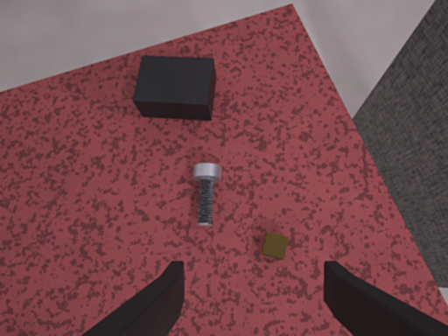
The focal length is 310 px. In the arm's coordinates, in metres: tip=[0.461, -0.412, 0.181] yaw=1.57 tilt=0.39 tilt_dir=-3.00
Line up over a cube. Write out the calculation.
Cube: at (274, 245)
Going straight down, the gripper lands at: (248, 275)
Offset right in the picture ≈ 0.032 m
Offset up in the picture ≈ 0.035 m
Picture right, in the arm's axes = (cos(yaw), sin(yaw)) = (cos(1.57), sin(1.57)) = (0.001, 1.000)
Picture up, in the arm's axes = (-sin(yaw), cos(yaw)) = (-1.000, 0.001)
Move = offset right × picture right + offset up × picture up = 0.032 × (0.001, 1.000) + 0.035 × (-1.000, 0.001) = (-0.035, 0.032) m
Goal = tip + move = (0.461, -0.412) + (-0.035, 0.032) = (0.426, -0.380) m
Distance to move = √((-0.035)² + 0.032²) = 0.047 m
Lined up before moving (within 0.02 m)? 0.047 ≥ 0.02, so no
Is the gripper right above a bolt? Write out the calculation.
Bolt: at (206, 180)
Going straight down, the gripper lands at: (248, 275)
Offset right in the picture ≈ -0.052 m
Offset up in the picture ≈ 0.117 m
Picture right, in the arm's axes = (cos(yaw), sin(yaw)) = (cos(1.57), sin(1.57)) = (0.001, 1.000)
Picture up, in the arm's axes = (-sin(yaw), cos(yaw)) = (-1.000, 0.001)
Move = offset right × picture right + offset up × picture up = -0.052 × (0.001, 1.000) + 0.117 × (-1.000, 0.001) = (-0.117, -0.052) m
Goal = tip + move = (0.461, -0.412) + (-0.117, -0.052) = (0.344, -0.464) m
Distance to move = √((-0.117)² + (-0.052)²) = 0.128 m
Lined up (within 0.02 m)? 0.128 ≥ 0.02, so no
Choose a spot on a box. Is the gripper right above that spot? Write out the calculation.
Box: at (176, 88)
Going straight down, the gripper lands at: (248, 275)
Offset right in the picture ≈ -0.093 m
Offset up in the picture ≈ 0.244 m
Picture right, in the arm's axes = (cos(yaw), sin(yaw)) = (cos(1.57), sin(1.57)) = (0.001, 1.000)
Picture up, in the arm's axes = (-sin(yaw), cos(yaw)) = (-1.000, 0.001)
Move = offset right × picture right + offset up × picture up = -0.093 × (0.001, 1.000) + 0.244 × (-1.000, 0.001) = (-0.244, -0.093) m
Goal = tip + move = (0.461, -0.412) + (-0.244, -0.093) = (0.217, -0.505) m
Distance to move = √((-0.244)² + (-0.093)²) = 0.261 m
Lined up (within 0.02 m)? 0.261 ≥ 0.02, so no
